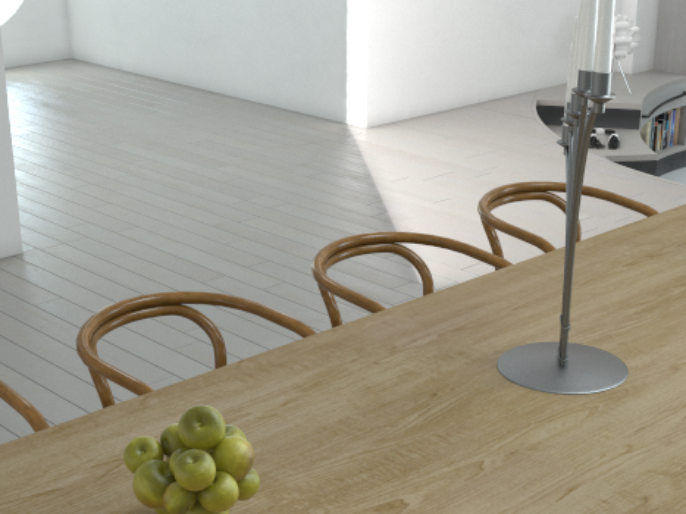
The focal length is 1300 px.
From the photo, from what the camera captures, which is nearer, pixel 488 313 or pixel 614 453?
pixel 614 453

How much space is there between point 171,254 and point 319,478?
146 inches

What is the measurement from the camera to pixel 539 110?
29.4ft

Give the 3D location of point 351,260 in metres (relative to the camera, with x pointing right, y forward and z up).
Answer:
(0.04, 5.76, -0.02)

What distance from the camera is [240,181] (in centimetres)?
699

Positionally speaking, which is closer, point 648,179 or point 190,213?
point 190,213

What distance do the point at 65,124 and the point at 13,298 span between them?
316 cm

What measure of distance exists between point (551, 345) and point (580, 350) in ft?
0.21

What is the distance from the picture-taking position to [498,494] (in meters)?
2.16

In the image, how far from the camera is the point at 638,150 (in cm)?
831

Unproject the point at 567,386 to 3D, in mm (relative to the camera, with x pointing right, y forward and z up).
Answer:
(442, 2556, -256)

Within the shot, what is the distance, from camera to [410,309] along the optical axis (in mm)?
2980

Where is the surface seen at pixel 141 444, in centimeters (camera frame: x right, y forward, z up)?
(-31, 202, -29)

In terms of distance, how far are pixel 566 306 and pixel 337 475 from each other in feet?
2.09

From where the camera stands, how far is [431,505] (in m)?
2.13

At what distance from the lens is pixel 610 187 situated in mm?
6870

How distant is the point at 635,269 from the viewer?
3236mm

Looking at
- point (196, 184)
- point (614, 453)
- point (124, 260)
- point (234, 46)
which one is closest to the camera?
point (614, 453)

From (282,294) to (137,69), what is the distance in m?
4.90

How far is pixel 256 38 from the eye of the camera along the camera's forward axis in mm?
8730

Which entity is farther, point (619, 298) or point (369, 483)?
point (619, 298)

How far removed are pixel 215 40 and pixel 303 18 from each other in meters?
0.95

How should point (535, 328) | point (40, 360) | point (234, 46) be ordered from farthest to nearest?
point (234, 46)
point (40, 360)
point (535, 328)
